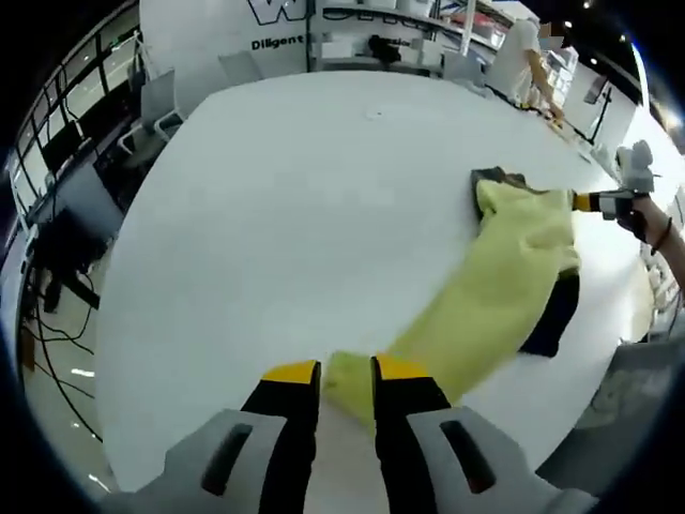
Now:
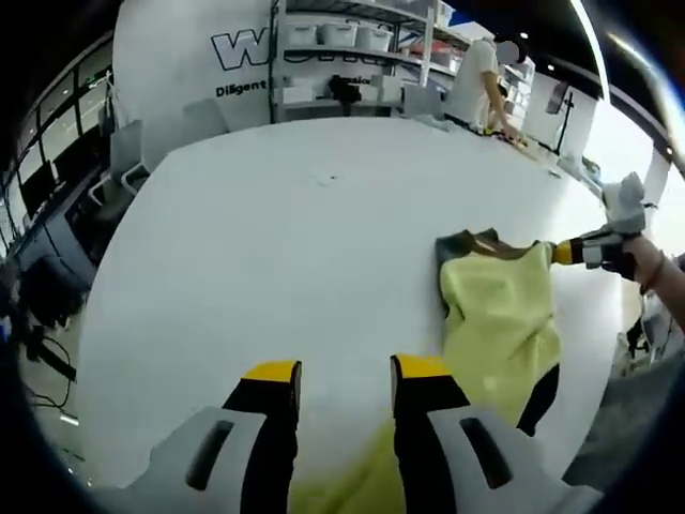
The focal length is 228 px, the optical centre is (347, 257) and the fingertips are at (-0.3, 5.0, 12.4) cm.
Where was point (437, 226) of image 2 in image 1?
[472, 163]
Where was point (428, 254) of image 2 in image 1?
[464, 181]
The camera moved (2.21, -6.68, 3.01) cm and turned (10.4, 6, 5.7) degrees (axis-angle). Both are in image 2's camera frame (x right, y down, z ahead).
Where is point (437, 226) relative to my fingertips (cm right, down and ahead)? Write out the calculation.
Same point in image 1: (472, 163)
Lens distortion: too large to triangulate
Depth by eye ≈ 32.3 cm
Right of the camera ≈ 13.6 cm
Down from the camera ≈ -4.6 cm
Offset = (right, down, depth) - fingertips = (13.6, -4.6, 32.3) - (-0.3, 5.0, 12.4) = (13.9, -9.6, 19.9) cm
If I closed now, would that point be between the fingertips? no
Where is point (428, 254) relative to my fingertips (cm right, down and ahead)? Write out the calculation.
Same point in image 1: (464, 181)
Lens distortion: too large to triangulate
Depth by eye ≈ 27.8 cm
Right of the camera ≈ 10.4 cm
Down from the camera ≈ -0.3 cm
Offset = (right, down, depth) - fingertips = (10.4, -0.3, 27.8) - (-0.3, 5.0, 12.4) = (10.7, -5.3, 15.4) cm
If I closed now, would that point be between the fingertips? no
